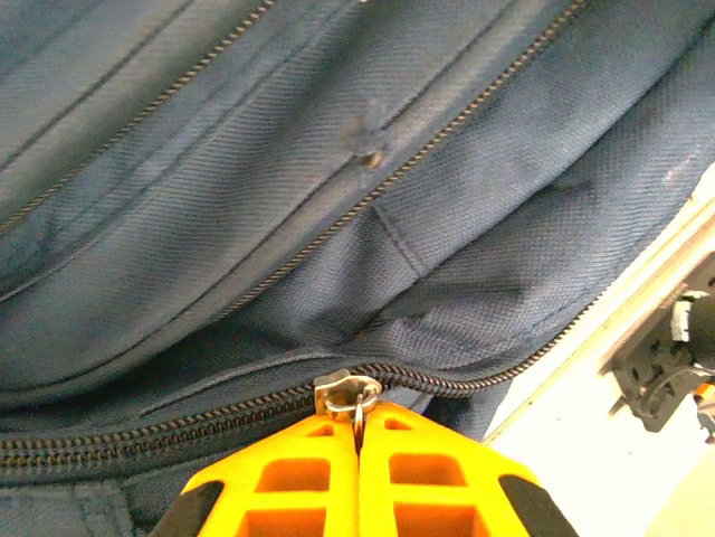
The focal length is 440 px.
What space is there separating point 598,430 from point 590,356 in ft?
0.176

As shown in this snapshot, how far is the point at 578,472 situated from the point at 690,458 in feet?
0.437

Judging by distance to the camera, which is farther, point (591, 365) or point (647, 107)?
point (591, 365)

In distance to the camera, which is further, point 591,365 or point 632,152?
point 591,365

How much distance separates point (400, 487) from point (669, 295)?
0.400 m

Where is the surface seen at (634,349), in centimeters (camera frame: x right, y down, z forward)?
(21.9, 6.3, 33.8)

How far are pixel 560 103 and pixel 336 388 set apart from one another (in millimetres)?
81

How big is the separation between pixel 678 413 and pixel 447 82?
0.401 metres

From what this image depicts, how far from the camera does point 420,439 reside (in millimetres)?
74

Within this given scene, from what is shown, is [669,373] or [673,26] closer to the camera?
[673,26]

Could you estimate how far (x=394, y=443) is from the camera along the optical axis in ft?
0.239

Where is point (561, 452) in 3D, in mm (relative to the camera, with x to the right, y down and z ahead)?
(145, 128, 304)

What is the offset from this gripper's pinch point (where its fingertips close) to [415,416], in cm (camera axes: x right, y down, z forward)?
(1.0, -0.6, -1.0)

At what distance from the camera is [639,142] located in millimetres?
103

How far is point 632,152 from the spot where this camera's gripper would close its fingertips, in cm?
9.0

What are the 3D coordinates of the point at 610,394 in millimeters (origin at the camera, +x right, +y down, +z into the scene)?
(197, 96, 332)

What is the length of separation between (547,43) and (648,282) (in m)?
0.346

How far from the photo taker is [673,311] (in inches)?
13.96

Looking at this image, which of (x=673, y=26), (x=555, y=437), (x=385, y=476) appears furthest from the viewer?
(x=555, y=437)

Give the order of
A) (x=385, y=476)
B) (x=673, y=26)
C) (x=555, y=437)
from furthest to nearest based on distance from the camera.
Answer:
(x=555, y=437) > (x=673, y=26) > (x=385, y=476)

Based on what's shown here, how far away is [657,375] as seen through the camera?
0.345 meters

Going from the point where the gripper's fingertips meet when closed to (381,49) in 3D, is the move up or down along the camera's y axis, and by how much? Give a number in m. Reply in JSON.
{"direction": "up", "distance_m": 0.078}

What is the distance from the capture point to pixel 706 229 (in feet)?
1.350

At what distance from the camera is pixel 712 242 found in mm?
411

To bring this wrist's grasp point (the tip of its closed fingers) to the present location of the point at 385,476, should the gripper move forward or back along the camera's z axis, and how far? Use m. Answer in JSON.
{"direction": "back", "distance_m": 0.029}

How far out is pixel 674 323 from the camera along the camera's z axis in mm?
353

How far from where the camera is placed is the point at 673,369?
348 millimetres
